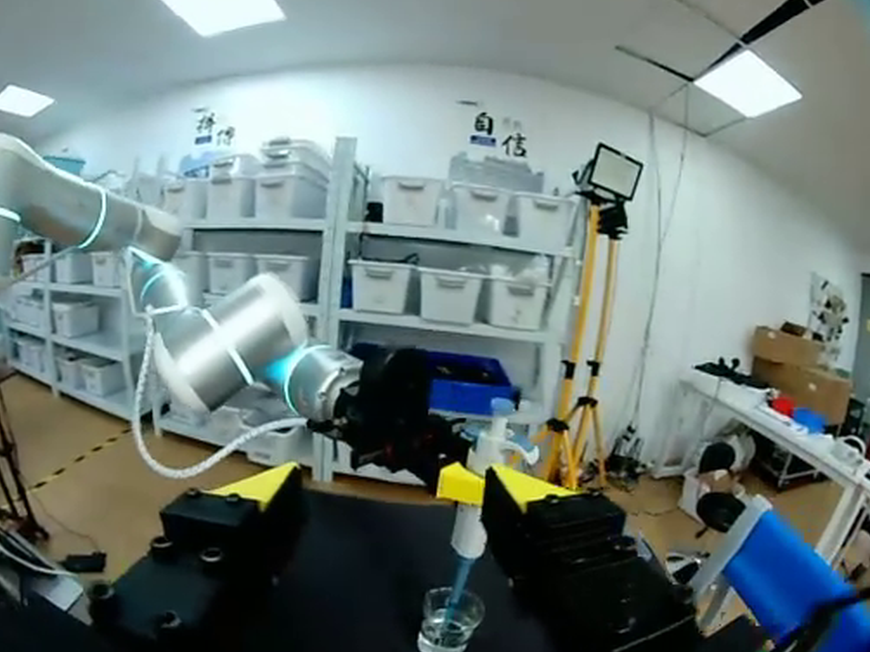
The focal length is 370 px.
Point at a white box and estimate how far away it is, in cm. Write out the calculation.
Location: (382, 283)
Edge pixels: (354, 285), (407, 289)
Size in the image = sqrt((407 - 354)^2 + (289 - 285)^2) = 53 px
True size: about 24.5 cm
Distance = focal length * true size / size in the image = 370 * 24.5 / 53 = 171.0 cm
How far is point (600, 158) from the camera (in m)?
1.221
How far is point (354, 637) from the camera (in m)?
0.324
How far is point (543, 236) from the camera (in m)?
1.581
